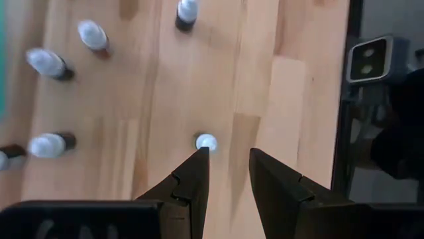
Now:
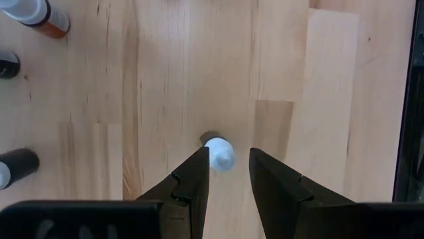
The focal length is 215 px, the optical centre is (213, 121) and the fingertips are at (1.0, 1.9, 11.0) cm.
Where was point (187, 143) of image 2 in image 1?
[183, 138]
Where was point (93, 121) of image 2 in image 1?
[119, 118]
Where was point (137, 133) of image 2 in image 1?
[149, 129]
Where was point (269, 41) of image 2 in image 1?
[245, 73]
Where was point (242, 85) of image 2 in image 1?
[225, 102]
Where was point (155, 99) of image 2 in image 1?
[164, 106]
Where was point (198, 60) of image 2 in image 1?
[196, 82]
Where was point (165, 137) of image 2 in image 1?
[169, 132]
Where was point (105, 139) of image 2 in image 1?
[126, 131]
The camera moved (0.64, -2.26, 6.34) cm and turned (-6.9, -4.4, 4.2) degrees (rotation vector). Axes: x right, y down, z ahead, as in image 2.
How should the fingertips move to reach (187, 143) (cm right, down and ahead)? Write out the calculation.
Same point in image 1: (183, 138)
Lens distortion: small
Corrected for the turn = (183, 138) rotated by (6.9, 4.4, -4.2) degrees = (200, 114)
Parallax in y = 114 - 143 = -29 px
Pixels from centre = 114 - 121 = -7 px
Depth = (focal length · move down - pixels from centre · move ahead) / parallax = (215 · (-2.26) - (-7) · 6.34) / (-29) = (-485.9 - (-44.38)) / (-29) = -441.52 / (-29) = 15.2 cm
Right of the camera = (x - centre x) · depth / focal length = (187 - 213) · 15.2 / 215 = -1.8 cm
Down from the camera = (y - centre y) · depth / focal length = (143 - 121) · 15.2 / 215 = 1.6 cm
Offset = (right, down, depth) - fingertips = (-1.8, 1.6, 15.2) - (1.0, 1.9, 11.0) = (-2.8, -0.3, 4.2) cm
Between the fingers? no
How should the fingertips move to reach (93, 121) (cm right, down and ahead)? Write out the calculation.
Same point in image 1: (119, 118)
Lens distortion: small
Corrected for the turn = (119, 118) rotated by (6.9, 4.4, -4.2) degrees = (137, 99)
Parallax in x = 137 - 93 = 44 px
Pixels from centre = 137 - 213 = -76 px
Depth = (focal length · move right - pixels from centre · move ahead) / parallax = (215 · 0.64 - (-76) · 6.34) / 44 = (137.6 - (-481.84)) / 44 = 619.44 / 44 = 14.1 cm
Right of the camera = (x - centre x) · depth / focal length = (93 - 213) · 14.1 / 215 = -7.9 cm
Down from the camera = (y - centre y) · depth / focal length = (121 - 121) · 14.1 / 215 = 0.0 cm
Offset = (right, down, depth) - fingertips = (-7.9, 0.0, 14.1) - (1.0, 1.9, 11.0) = (-8.9, -1.9, 3.1) cm
Between the fingers? no
